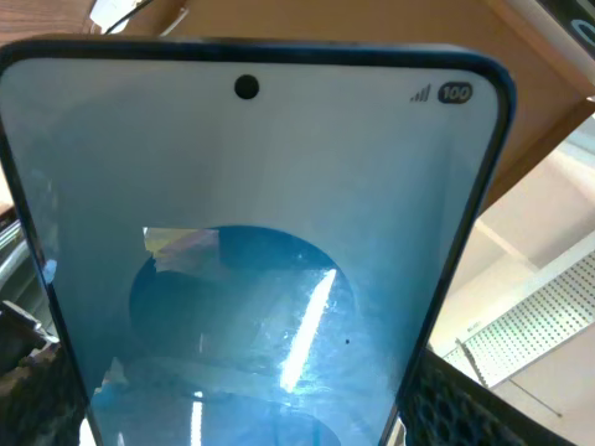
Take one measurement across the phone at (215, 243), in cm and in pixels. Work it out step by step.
Real size ≈ 8.0 cm
Opposite edges: (28, 240), (461, 248)
Apparent size = √((461 − 28)² + (248 − 240)²) = 433 px
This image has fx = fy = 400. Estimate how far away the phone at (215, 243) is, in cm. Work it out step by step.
Depth = focal length × real size / apparent size = 400 × 8.0 / 433 = 7.4 cm
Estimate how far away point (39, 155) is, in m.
0.066
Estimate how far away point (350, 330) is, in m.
0.085
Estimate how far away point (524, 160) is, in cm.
84.9
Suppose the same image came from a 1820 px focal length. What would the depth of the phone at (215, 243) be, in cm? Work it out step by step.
Depth = focal length × real size / apparent size = 1820 × 8.0 / 433 = 33.6 cm
